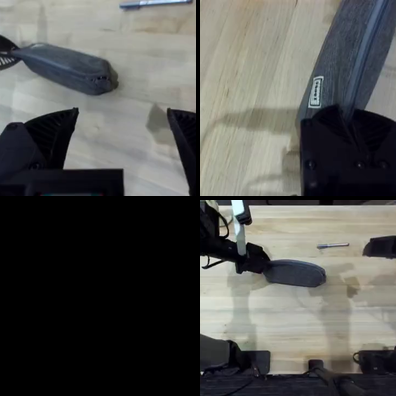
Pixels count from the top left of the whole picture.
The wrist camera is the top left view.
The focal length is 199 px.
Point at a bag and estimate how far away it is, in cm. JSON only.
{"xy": [67, 67], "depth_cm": 35.6}
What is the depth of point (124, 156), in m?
0.400
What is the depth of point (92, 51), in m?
0.440
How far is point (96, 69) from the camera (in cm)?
37.1
